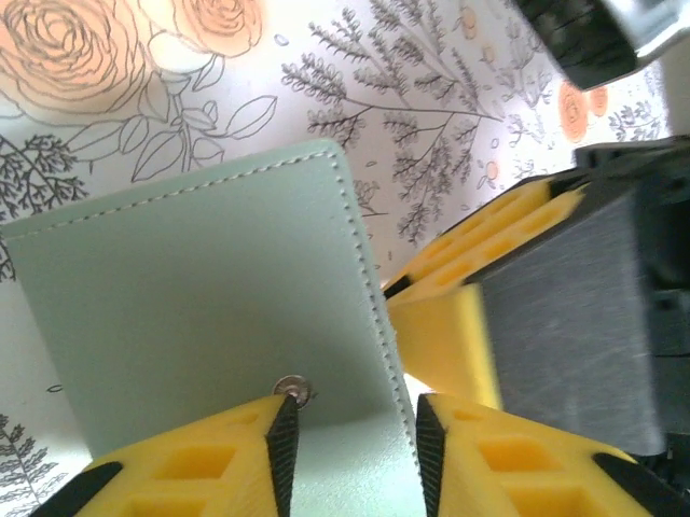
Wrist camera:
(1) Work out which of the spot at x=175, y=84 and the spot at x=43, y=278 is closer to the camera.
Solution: spot at x=43, y=278
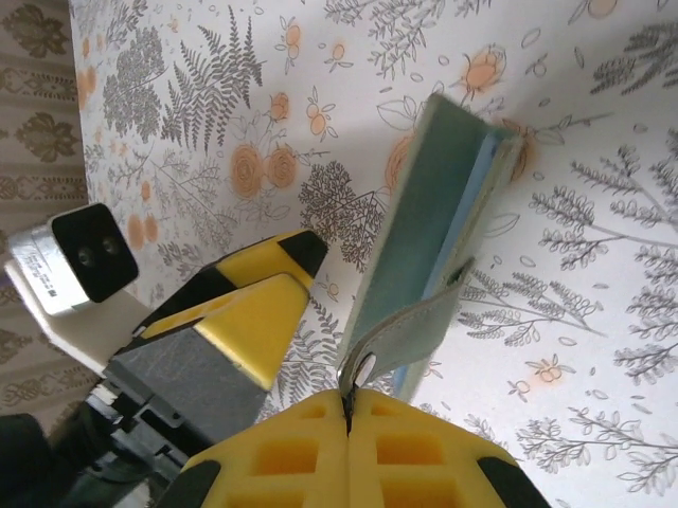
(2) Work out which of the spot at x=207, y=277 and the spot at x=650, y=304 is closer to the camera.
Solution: spot at x=650, y=304
